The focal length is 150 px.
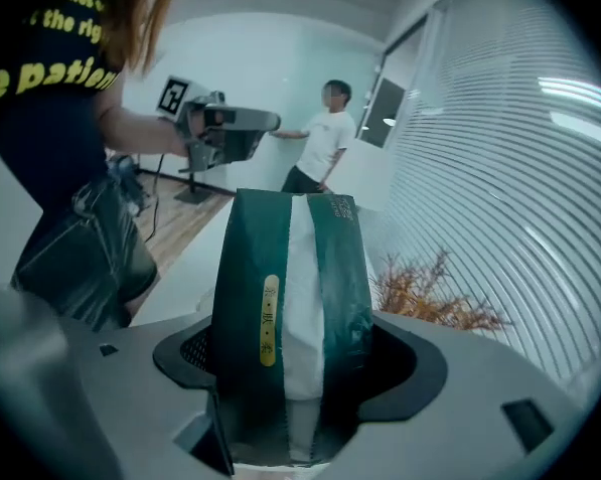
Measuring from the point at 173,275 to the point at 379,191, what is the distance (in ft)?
2.010

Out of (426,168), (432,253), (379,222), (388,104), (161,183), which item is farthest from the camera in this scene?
(161,183)

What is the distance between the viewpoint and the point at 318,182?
136.5 centimetres

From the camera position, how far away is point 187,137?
0.542ft

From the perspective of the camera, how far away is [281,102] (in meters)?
1.258

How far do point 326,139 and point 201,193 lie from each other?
1.575 m

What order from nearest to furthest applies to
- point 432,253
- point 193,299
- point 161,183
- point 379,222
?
point 193,299 < point 432,253 < point 379,222 < point 161,183

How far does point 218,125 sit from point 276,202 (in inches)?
7.33

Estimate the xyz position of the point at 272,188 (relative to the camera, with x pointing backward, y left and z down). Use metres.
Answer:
(-1.786, 0.346, -0.632)

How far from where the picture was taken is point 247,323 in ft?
0.235

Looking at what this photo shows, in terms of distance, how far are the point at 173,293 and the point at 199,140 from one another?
13.29 inches

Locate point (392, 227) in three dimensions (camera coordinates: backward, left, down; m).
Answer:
(-0.625, -0.410, -0.051)

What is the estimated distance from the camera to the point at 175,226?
1181mm

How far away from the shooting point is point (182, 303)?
0.284m

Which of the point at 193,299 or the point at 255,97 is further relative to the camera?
the point at 255,97

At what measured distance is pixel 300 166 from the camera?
1.382 m

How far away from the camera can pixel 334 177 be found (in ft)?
1.612

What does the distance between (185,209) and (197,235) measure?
4.394 ft

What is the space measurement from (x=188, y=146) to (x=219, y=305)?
245 millimetres

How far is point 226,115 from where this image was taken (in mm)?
159

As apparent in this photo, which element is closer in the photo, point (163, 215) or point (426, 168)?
point (426, 168)

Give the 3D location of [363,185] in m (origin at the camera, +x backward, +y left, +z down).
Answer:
(-0.425, -0.192, -0.162)

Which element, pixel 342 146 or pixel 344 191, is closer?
pixel 344 191
